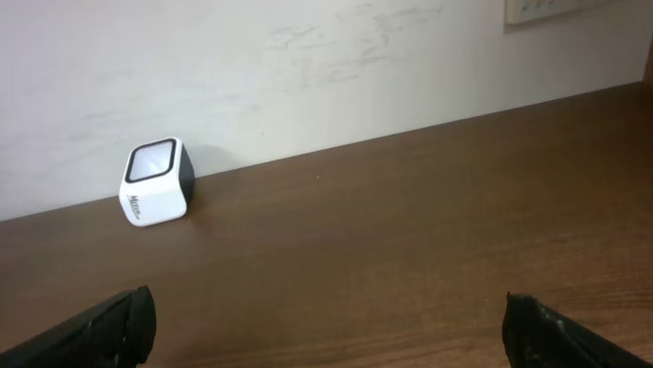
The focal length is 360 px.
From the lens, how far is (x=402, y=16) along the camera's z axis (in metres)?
0.55

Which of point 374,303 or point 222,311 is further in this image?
point 222,311

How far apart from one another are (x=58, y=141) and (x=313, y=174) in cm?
44.7

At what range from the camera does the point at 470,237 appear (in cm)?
36.4

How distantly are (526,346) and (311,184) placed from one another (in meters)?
0.46

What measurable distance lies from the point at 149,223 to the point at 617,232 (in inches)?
22.25

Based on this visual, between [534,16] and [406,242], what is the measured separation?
44.5cm

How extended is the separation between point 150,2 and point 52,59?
0.599 ft

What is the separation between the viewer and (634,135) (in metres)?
0.47

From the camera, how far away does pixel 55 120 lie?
1.900 ft

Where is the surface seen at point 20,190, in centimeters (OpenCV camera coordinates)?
(-56.0, 1.2, 63.2)

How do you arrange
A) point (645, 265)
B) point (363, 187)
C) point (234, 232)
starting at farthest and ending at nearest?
1. point (363, 187)
2. point (234, 232)
3. point (645, 265)

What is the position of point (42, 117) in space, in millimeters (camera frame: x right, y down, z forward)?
(-474, -111, 576)

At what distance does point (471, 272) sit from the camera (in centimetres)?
32.3

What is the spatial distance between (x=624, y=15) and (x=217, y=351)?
754 mm

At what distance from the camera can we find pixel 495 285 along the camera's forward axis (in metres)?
0.31

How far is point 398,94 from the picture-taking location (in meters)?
0.60

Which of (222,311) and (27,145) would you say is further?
(27,145)

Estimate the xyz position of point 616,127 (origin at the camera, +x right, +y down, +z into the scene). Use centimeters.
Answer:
(40.6, -8.0, 49.8)

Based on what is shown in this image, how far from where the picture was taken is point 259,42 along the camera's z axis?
0.55 m

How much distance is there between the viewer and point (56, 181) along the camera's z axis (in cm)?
62.9

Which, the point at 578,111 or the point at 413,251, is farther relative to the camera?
the point at 578,111

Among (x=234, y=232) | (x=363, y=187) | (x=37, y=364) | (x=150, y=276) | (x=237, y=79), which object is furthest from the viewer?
(x=237, y=79)
